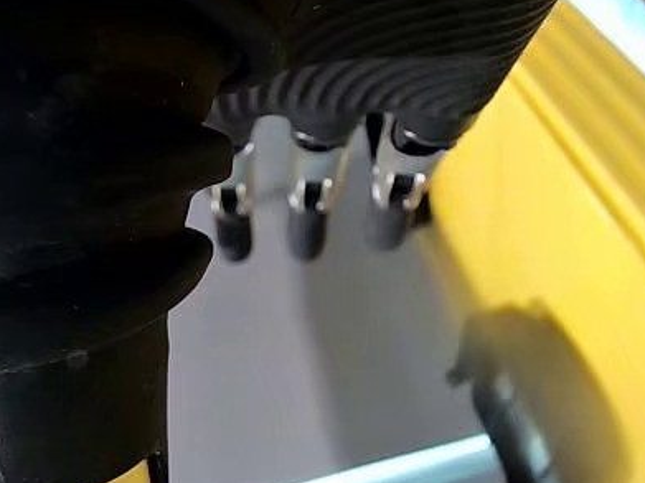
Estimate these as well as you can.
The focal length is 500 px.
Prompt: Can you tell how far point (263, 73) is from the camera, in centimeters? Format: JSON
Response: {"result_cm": 7.8}

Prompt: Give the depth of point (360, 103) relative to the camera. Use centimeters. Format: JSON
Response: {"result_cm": 11.8}

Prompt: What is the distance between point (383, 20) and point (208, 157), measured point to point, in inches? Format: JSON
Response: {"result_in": 1.6}

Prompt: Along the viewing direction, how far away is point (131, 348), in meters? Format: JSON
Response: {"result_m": 0.065}

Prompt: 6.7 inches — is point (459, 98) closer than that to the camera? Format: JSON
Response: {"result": true}

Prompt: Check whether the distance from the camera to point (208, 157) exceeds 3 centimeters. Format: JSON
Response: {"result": true}

